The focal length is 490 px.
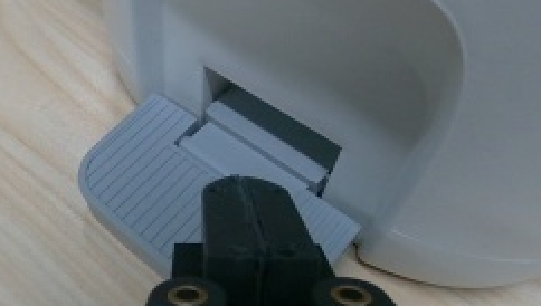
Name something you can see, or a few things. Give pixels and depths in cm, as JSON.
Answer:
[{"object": "grey foot pedal", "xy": [155, 182], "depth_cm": 12.0}]

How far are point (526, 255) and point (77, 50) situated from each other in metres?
0.149

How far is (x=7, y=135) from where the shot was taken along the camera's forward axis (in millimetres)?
139

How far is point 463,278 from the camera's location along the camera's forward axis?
11.9 centimetres

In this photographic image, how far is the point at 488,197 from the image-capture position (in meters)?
0.096

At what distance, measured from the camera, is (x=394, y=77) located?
0.087 m

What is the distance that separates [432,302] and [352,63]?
0.227 ft

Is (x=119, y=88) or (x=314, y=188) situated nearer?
(x=314, y=188)

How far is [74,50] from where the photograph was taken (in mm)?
169

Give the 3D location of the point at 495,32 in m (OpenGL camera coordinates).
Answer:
(0.030, 0.016, -0.073)

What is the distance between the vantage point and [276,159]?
12.9cm

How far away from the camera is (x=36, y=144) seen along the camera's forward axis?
13.9cm

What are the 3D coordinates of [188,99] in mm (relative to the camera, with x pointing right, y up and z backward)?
(-23, 15, -134)

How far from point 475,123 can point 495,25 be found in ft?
0.058

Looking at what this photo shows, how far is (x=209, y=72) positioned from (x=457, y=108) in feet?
0.204

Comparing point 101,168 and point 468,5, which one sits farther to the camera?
point 101,168

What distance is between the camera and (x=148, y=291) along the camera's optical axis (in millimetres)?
115

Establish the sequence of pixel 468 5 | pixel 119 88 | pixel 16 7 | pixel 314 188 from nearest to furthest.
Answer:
pixel 468 5, pixel 314 188, pixel 119 88, pixel 16 7
